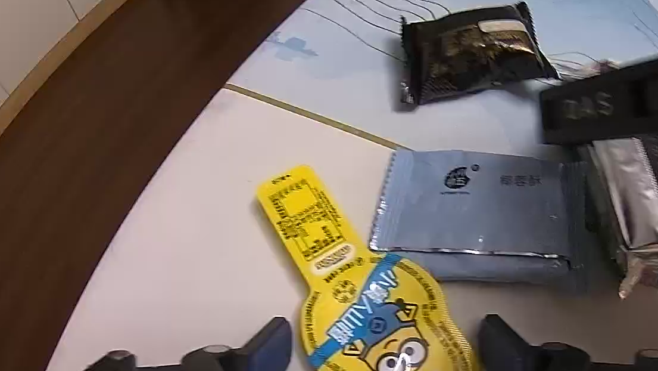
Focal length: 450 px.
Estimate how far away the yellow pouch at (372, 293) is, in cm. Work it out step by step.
Physical size: about 5.1 cm
Edges: (307, 354), (408, 261)
Size in the image = sqrt((408 - 307)^2 + (354 - 261)^2) = 137 px
Depth = focal length * physical size / size in the image = 450 * 5.1 / 137 = 16.8 cm
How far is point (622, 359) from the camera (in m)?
0.159
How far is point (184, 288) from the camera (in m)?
0.174
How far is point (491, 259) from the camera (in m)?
0.163
